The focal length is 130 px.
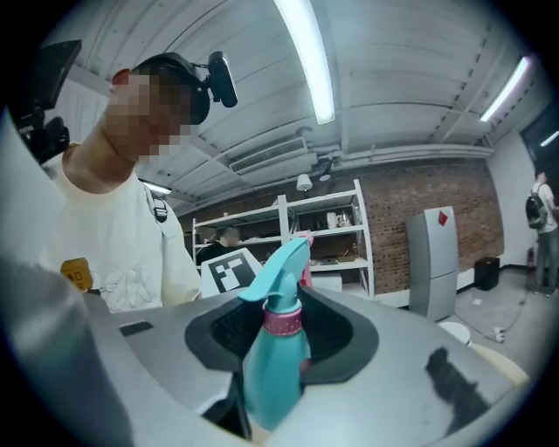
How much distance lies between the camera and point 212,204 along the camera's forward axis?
10.584 feet

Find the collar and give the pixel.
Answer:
(282, 321)

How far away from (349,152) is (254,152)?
1730 millimetres

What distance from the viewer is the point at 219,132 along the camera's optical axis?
155.3 cm

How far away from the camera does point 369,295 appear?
1.29 meters

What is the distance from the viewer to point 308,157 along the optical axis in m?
1.90

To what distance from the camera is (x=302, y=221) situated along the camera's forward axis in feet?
7.71

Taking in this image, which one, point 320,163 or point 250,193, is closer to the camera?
point 320,163

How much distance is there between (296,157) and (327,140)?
2.111 feet

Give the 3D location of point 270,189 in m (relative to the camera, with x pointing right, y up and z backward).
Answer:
(-0.268, 0.696, -2.667)

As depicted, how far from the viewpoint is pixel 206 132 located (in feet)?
4.91

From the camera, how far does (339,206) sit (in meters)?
2.13

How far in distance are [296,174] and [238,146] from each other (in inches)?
45.11

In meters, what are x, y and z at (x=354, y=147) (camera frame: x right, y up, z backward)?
(1.324, 1.416, -2.099)

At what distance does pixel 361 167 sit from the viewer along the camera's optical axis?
2.12 meters

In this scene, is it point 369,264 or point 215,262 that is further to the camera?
point 369,264

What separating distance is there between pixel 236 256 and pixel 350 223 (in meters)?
1.75

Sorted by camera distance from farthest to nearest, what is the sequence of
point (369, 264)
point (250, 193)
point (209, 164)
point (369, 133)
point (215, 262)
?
point (250, 193), point (209, 164), point (369, 133), point (369, 264), point (215, 262)
